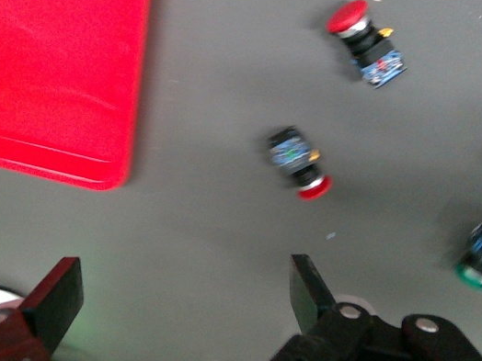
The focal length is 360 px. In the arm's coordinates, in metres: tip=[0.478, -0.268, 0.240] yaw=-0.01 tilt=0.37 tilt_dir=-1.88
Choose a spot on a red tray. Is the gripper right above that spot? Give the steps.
Red tray: at (29, 7)
Where the gripper would land: (224, 104)
Gap right in the picture ≈ -0.198 m
Gap up in the picture ≈ 0.103 m
Picture right, in the arm's axes = (cos(yaw), sin(yaw)) = (cos(-0.01), sin(-0.01)) = (1.000, -0.010)
Picture up, in the arm's axes = (-sin(yaw), cos(yaw)) = (0.010, 1.000)
Move = gap right * picture right + gap up * picture up = -0.198 * (1.000, -0.010) + 0.103 * (0.010, 1.000) = (-0.197, 0.105) m
Goal = tip + move = (0.478, -0.268) + (-0.197, 0.105) = (0.281, -0.163) m
Length of the move = sqrt((-0.197)^2 + 0.105^2) = 0.223 m
Lined up (within 0.02 m)? 0.223 >= 0.02, so no
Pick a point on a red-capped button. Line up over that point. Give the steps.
Red-capped button: at (350, 12)
Where the gripper would land: (224, 104)
Gap right in the picture ≈ 0.113 m
Gap up in the picture ≈ 0.096 m
Picture right, in the arm's axes = (cos(yaw), sin(yaw)) = (cos(-0.01), sin(-0.01)) = (1.000, -0.010)
Picture up, in the arm's axes = (-sin(yaw), cos(yaw)) = (0.010, 1.000)
Move = gap right * picture right + gap up * picture up = 0.113 * (1.000, -0.010) + 0.096 * (0.010, 1.000) = (0.114, 0.095) m
Goal = tip + move = (0.478, -0.268) + (0.114, 0.095) = (0.592, -0.173) m
Length of the move = sqrt(0.114^2 + 0.095^2) = 0.148 m
Lined up before moving (within 0.02 m)? 0.148 >= 0.02, so no
